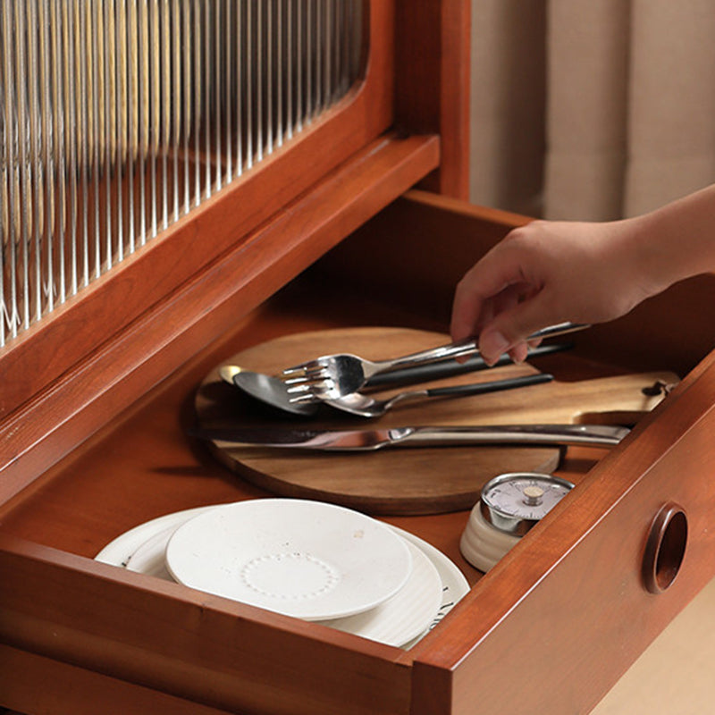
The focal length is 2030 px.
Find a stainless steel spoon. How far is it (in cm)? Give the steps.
Location: (361, 402)
Opposite edges: (222, 378), (570, 346)
Apparent span = sqrt((570 - 222)**2 + (378 - 346)**2) = 349 px
Actual span ~ 21.1 cm
Distance = focal length * actual span / apparent span = 2030 * 21.1 / 349 = 122.7 cm
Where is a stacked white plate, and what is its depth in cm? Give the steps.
Location: (299, 563)
Opposite edges: (114, 539), (463, 593)
Apparent span = sqrt((463 - 114)**2 + (593 - 539)**2) = 353 px
Actual span ~ 18.6 cm
Distance = focal length * actual span / apparent span = 2030 * 18.6 / 353 = 107.0 cm
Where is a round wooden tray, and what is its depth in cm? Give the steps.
Location: (407, 466)
Opposite edges: (203, 424), (660, 399)
Apparent span = sqrt((660 - 203)**2 + (424 - 399)**2) = 458 px
Actual span ~ 27.5 cm
Distance = focal length * actual span / apparent span = 2030 * 27.5 / 458 = 121.9 cm
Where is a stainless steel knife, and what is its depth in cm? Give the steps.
Location: (415, 435)
Opposite edges: (193, 435), (626, 432)
Apparent span = sqrt((626 - 193)**2 + (435 - 432)**2) = 433 px
Actual span ~ 25.2 cm
Distance = focal length * actual span / apparent span = 2030 * 25.2 / 433 = 118.1 cm
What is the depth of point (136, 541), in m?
1.099
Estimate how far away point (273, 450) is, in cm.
118.8
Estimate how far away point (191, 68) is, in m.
1.147
